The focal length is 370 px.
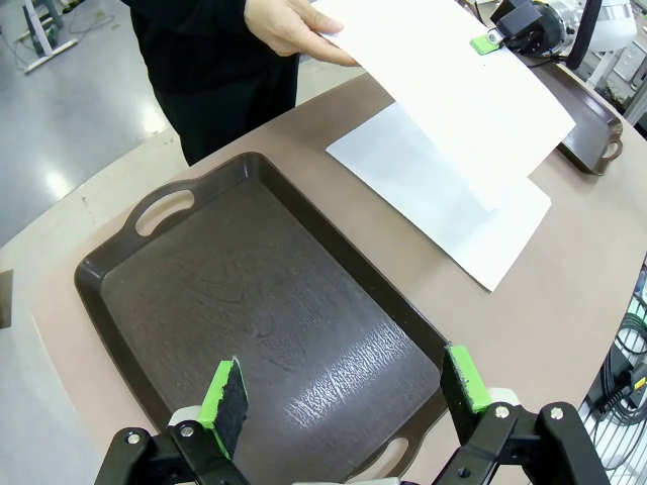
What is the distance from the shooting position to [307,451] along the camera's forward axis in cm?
32.9

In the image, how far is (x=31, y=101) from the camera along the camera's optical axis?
166.8 cm

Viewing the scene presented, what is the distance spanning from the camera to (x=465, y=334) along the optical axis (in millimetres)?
399

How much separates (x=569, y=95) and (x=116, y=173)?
1704 mm

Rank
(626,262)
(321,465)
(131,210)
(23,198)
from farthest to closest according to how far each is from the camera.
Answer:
(23,198)
(626,262)
(131,210)
(321,465)

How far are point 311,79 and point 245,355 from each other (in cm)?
182.7

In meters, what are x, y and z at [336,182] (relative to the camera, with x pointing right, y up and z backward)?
(0.017, 0.087, -0.481)

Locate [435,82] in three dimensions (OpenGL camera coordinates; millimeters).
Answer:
(120, 177, -352)

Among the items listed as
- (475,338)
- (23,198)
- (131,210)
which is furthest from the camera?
(23,198)

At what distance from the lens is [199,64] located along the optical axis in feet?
1.785

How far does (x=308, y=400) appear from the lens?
1.159 ft

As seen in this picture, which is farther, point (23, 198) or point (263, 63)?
point (23, 198)

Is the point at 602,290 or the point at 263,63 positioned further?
the point at 263,63

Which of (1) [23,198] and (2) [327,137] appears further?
(1) [23,198]

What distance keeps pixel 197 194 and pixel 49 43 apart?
2.572 m

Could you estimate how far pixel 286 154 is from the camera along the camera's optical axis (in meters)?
0.497

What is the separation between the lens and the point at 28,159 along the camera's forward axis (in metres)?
1.474

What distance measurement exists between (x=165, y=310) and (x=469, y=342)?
353mm

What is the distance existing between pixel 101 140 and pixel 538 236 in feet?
6.081

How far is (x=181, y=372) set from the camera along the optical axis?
356 mm

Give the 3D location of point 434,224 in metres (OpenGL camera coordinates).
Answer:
(0.145, 0.030, -0.463)

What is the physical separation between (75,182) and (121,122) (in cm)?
39.7

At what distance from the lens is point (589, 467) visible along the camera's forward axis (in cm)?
6.0
